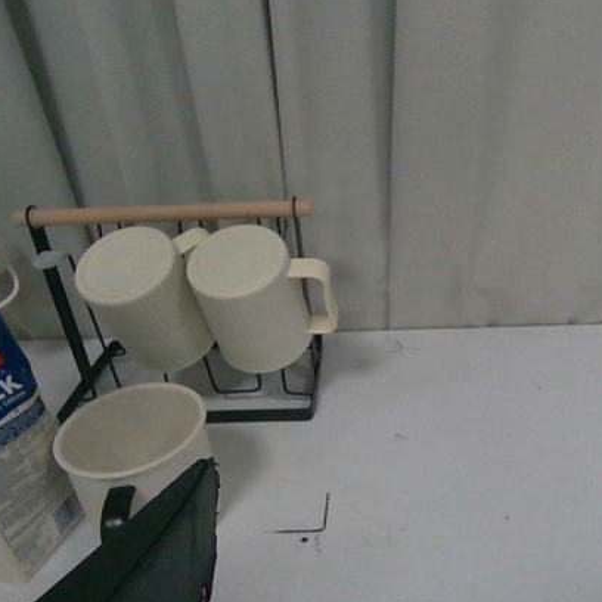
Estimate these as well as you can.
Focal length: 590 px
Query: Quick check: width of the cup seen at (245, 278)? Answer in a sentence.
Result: To grasp the cup seen at (245, 278), the gripper must open about 9.7 cm.
